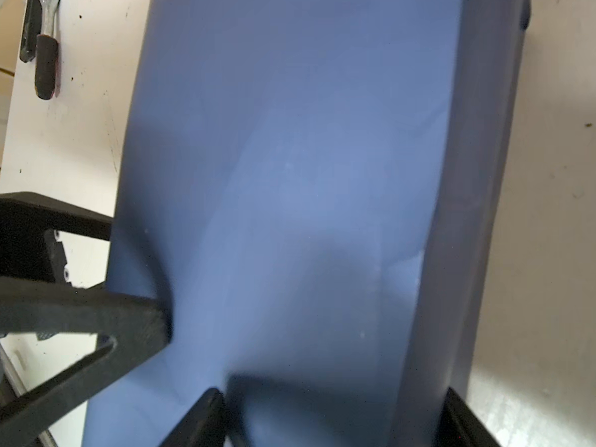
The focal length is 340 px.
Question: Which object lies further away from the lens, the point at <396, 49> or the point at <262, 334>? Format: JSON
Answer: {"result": "point at <262, 334>"}

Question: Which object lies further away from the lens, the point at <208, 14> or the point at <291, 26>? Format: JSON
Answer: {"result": "point at <208, 14>"}

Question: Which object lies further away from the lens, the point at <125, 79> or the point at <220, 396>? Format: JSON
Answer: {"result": "point at <125, 79>"}

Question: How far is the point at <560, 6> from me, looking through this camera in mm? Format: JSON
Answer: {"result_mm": 108}

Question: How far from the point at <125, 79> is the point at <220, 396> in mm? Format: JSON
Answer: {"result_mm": 296}

